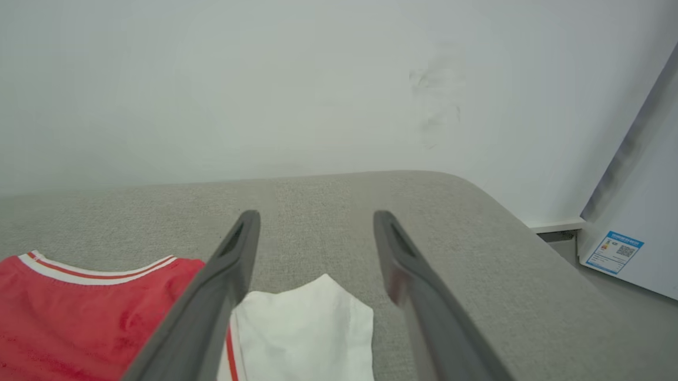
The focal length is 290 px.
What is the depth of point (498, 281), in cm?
26.0
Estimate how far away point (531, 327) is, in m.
0.222
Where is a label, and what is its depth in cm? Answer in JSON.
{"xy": [619, 247], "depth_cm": 65.8}
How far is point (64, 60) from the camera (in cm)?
43.9
